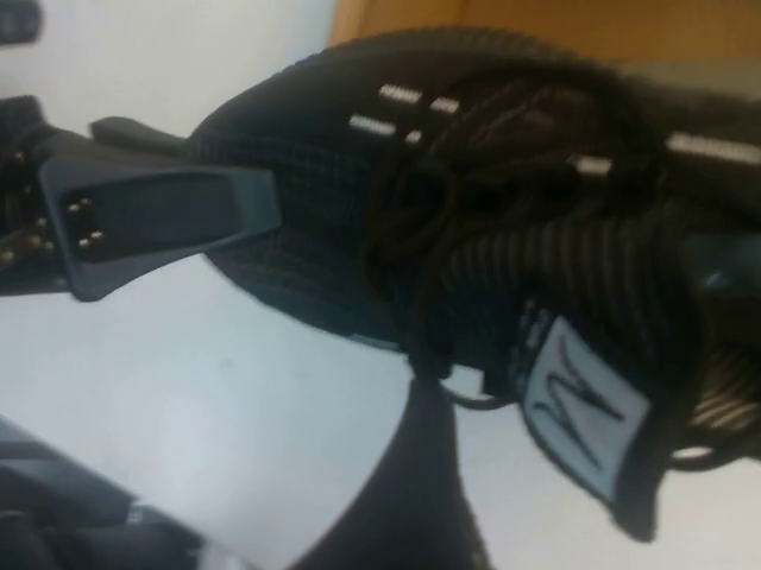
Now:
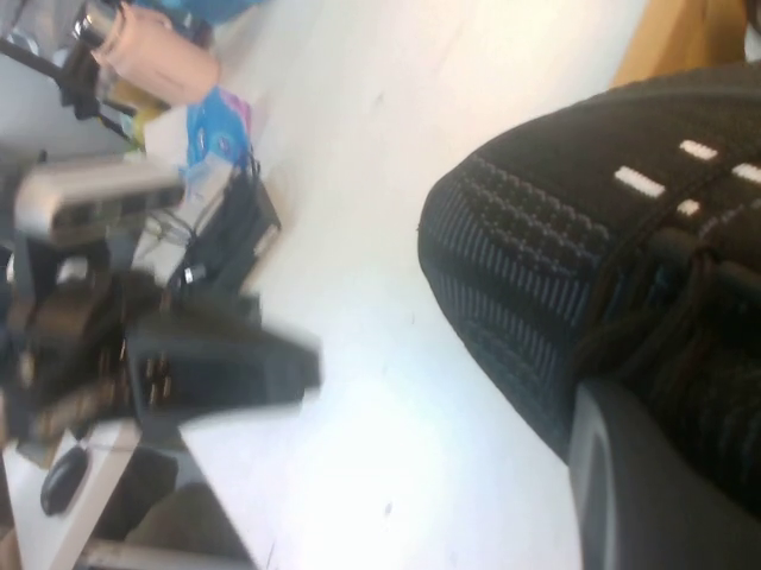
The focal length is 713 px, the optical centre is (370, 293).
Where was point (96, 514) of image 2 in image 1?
out of view
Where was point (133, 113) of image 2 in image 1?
out of view
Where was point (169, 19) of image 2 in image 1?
out of view
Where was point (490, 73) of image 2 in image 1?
out of view
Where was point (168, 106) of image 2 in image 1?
out of view
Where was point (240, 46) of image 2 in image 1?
out of view
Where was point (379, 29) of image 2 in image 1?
out of view
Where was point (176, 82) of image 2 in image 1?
out of view
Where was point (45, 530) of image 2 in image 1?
out of view
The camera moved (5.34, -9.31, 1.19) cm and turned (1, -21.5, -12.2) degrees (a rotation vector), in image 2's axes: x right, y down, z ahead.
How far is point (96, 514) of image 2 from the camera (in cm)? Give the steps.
In image 1: out of view, so can't triangulate
Depth by eye ≈ 115.2 cm
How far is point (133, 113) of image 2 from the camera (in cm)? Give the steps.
In image 1: out of view, so can't triangulate
Depth by eye ≈ 140.7 cm
